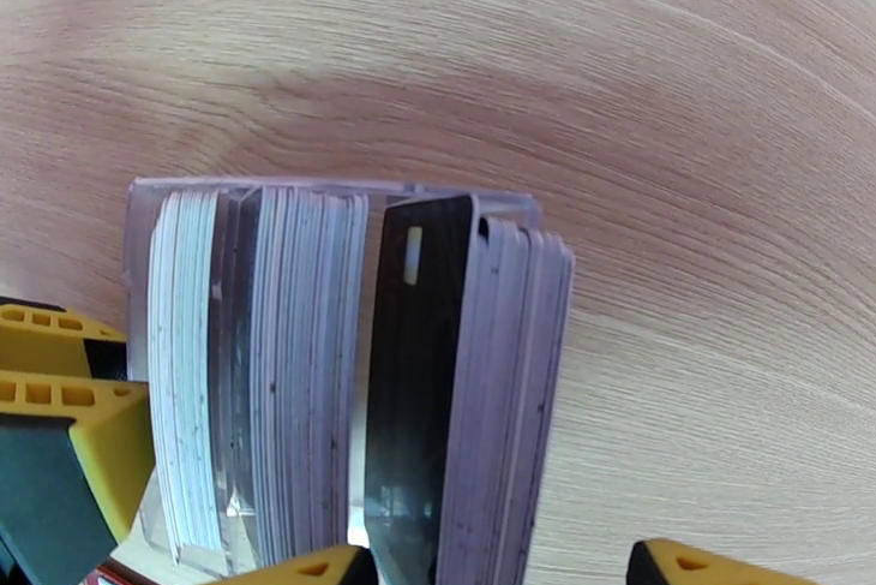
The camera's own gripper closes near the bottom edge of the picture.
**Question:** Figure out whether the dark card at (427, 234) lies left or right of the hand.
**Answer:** left

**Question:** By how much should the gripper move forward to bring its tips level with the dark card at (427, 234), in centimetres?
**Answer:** The dark card at (427, 234): 3.1 centimetres.

